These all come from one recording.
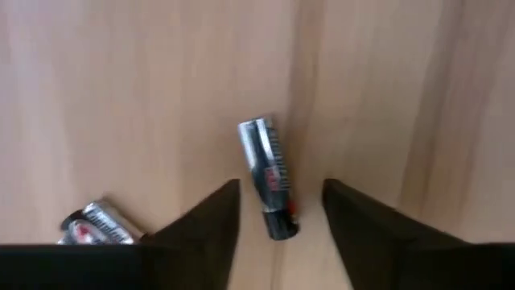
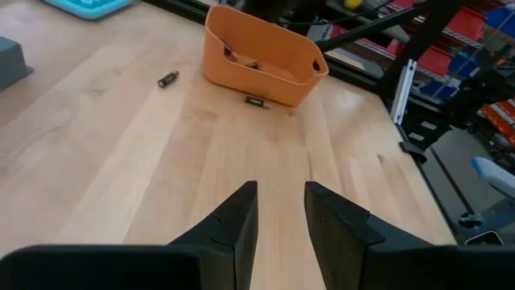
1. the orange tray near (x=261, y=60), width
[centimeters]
19
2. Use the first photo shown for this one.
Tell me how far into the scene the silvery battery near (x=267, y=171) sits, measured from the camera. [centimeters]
9
